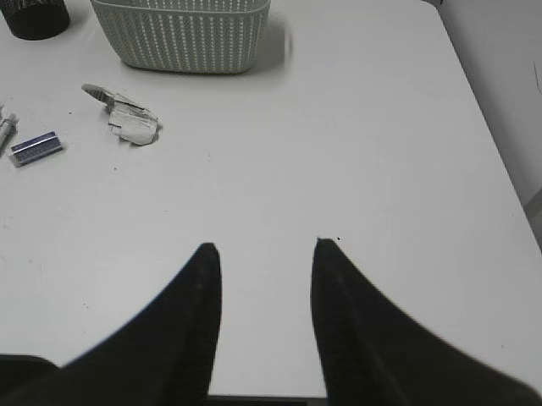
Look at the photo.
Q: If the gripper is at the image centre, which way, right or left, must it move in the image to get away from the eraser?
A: right
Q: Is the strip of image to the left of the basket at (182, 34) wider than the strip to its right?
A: no
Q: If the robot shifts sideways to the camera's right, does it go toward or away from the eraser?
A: away from
